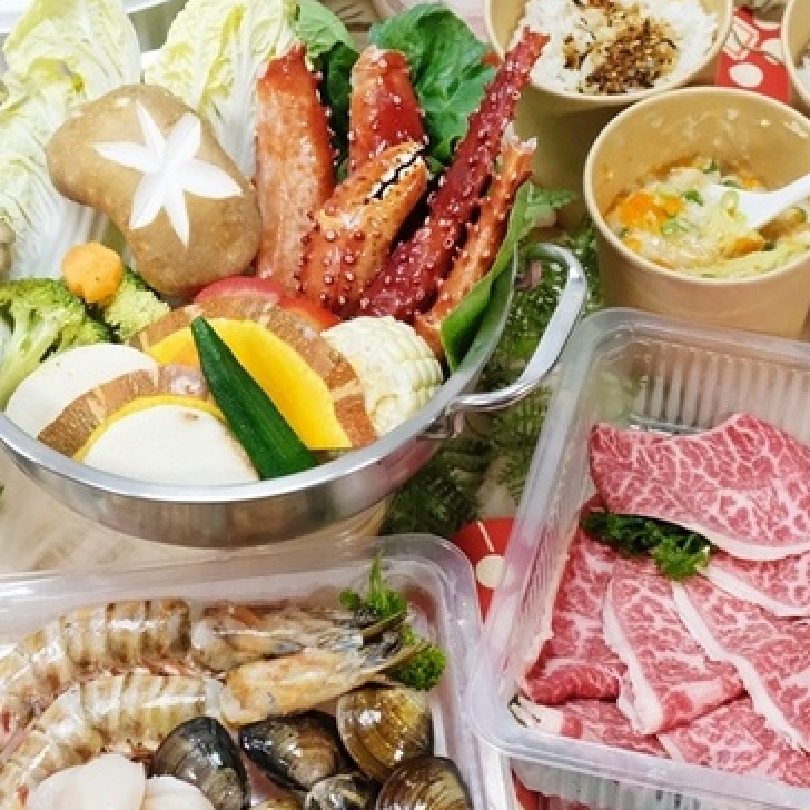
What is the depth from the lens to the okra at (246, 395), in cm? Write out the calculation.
Opposite edges: (191, 324), (303, 471)
Actual size across the line of sight ≈ 6.3 cm
Size in the image = sqrt((303 - 191)^2 + (471 - 324)^2) = 185 px
Focal length ≈ 2260 px
Depth = focal length * actual size / size in the image = 2260 * 6.3 / 185 = 77.0 cm
